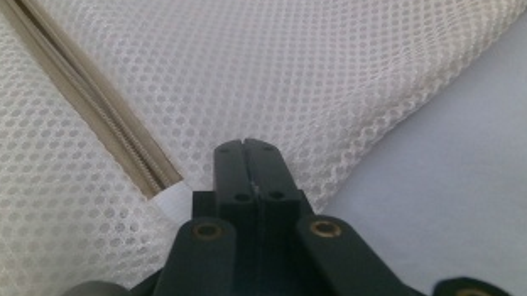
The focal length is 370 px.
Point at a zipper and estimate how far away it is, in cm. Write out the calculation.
Position in the image: (81, 92)
Endpoints: (50, 77), (82, 51)
Size in pixels = √((82 - 50)² + (77 - 51)²) = 41 px
Actual size ≈ 1.4 cm
Distance = focal length · actual size / size in pixels = 370 · 1.4 / 41 = 12.6 cm
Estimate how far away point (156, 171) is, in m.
0.10
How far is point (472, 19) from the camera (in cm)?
12.7
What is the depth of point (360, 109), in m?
0.10
